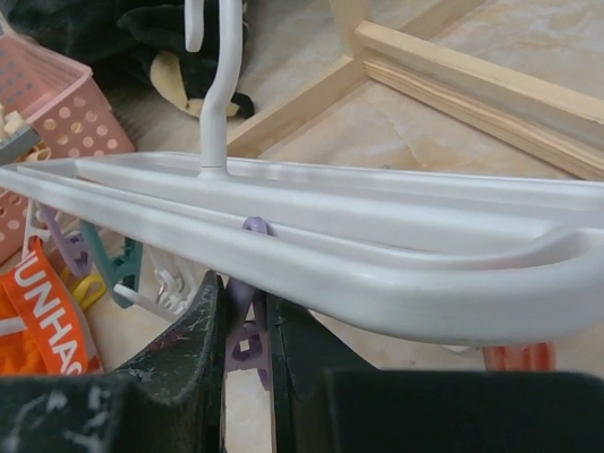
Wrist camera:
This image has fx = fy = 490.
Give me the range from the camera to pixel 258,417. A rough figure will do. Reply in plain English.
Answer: Pixel 258,417 sits 9 in from the camera.
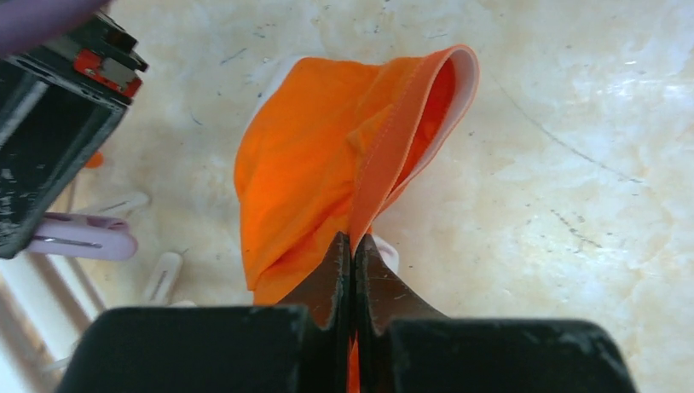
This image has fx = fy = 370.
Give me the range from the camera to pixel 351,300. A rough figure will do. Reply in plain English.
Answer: Pixel 351,300 sits 4 in from the camera.
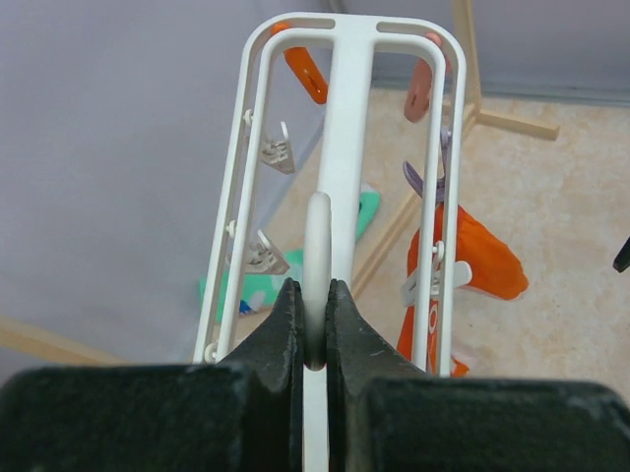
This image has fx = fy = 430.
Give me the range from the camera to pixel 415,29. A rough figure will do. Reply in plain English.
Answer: Pixel 415,29 sits 10 in from the camera.
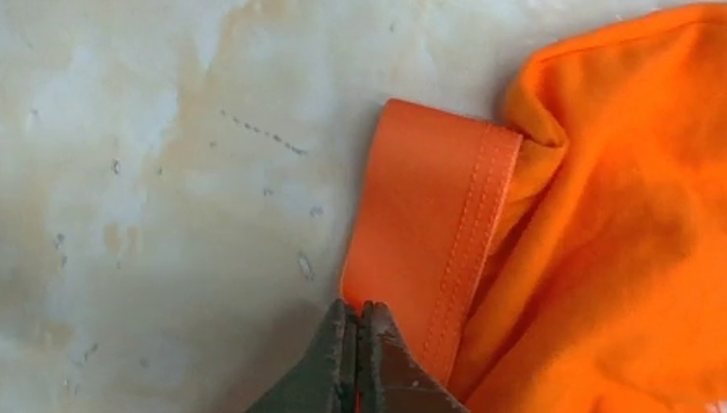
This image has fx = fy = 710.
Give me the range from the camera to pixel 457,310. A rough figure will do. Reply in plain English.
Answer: Pixel 457,310 sits 6 in from the camera.
